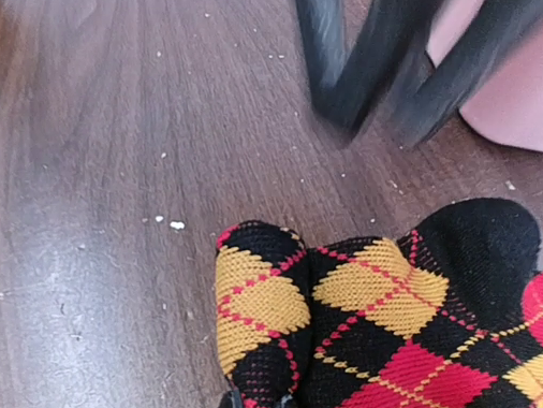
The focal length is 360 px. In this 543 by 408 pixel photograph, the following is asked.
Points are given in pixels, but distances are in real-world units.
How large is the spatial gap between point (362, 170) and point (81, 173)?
11.4 cm

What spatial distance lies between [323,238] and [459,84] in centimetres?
7.0

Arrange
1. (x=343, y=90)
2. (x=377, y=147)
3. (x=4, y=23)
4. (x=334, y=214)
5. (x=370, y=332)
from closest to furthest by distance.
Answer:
1. (x=343, y=90)
2. (x=370, y=332)
3. (x=334, y=214)
4. (x=377, y=147)
5. (x=4, y=23)

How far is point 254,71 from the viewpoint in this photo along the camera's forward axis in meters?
0.173

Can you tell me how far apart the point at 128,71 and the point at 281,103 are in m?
0.078

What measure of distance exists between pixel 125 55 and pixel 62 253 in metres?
0.112

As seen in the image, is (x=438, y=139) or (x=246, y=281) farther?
(x=438, y=139)

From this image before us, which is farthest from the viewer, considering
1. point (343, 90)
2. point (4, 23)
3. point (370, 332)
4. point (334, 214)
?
point (4, 23)

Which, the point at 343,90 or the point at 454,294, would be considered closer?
the point at 343,90

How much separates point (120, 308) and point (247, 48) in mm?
144

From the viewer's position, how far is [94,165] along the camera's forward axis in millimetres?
132

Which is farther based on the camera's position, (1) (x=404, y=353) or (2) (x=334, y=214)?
(2) (x=334, y=214)

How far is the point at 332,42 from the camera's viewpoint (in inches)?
3.06

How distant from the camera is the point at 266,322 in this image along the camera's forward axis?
0.088 meters

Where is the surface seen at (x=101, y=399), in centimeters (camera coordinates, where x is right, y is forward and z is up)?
(-5.0, 8.9, -5.9)

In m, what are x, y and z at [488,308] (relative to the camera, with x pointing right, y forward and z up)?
(0.075, 0.107, -0.035)

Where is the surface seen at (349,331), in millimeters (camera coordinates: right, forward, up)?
(23, 99, -36)

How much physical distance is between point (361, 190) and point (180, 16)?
14.9 centimetres

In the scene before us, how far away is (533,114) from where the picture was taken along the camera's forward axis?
14.9cm

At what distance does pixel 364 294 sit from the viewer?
0.337ft

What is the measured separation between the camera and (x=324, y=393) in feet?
0.300

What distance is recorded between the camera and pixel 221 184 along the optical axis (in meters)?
0.135

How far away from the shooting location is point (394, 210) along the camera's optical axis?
0.140 meters
